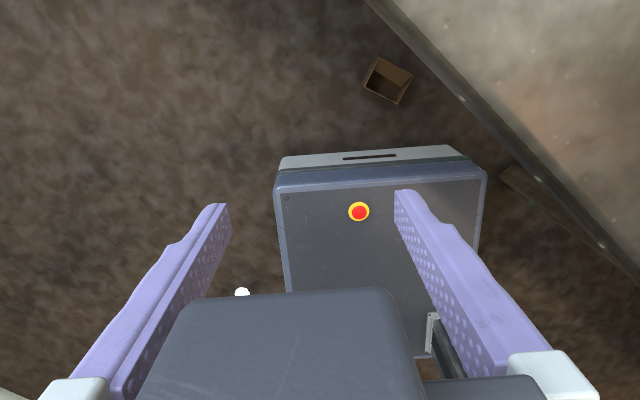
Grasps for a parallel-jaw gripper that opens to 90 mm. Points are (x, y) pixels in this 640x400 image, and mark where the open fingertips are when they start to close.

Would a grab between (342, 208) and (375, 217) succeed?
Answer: Yes

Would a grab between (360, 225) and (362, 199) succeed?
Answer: Yes

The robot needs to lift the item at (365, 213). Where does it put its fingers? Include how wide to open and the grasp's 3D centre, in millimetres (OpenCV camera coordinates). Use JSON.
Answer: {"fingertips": [[357, 197], [360, 226]], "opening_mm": 73, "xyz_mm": [88, 28, 773]}

